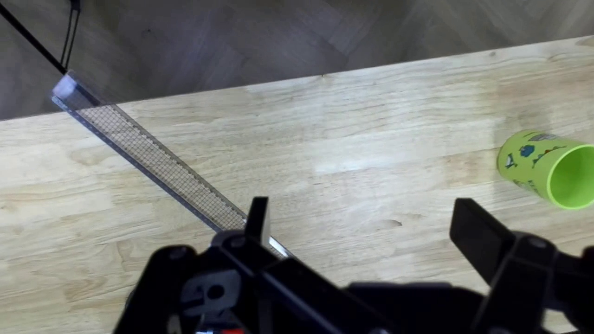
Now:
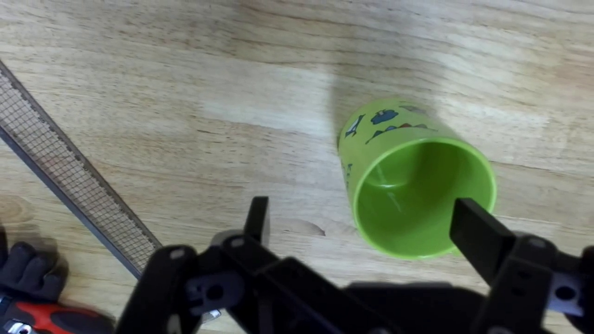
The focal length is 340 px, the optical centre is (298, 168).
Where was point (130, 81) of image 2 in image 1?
[273, 168]
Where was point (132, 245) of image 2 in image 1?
hidden
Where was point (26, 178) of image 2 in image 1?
hidden
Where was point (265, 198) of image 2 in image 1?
on the gripper
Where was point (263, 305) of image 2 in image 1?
on the gripper
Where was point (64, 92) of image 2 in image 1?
[238, 186]
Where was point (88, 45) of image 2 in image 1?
[249, 157]
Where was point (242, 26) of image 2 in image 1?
[328, 122]
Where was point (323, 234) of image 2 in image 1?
[400, 224]
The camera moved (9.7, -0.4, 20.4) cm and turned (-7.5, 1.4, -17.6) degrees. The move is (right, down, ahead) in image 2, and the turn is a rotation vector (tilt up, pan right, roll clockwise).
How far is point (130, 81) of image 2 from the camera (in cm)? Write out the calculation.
In image 1: (273, 168)
Lens distortion: small
Corrected for the turn = (273, 168) rotated by (7.5, -1.4, 17.6) degrees = (272, 115)
Parallax in x = 272 − 130 = 142 px
Pixels from centre = 272 − 298 = -26 px
Depth = (focal length × move right − pixels from centre × move ahead) ÷ parallax = (340 × 9.7 − (-26) × 20.4) ÷ 142 = (3298 − (-530.4)) ÷ 142 = 3828.4 ÷ 142 = 27.0 cm
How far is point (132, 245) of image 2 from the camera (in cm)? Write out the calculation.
In image 1: hidden, so can't triangulate
Estimated depth ≈ 33.9 cm
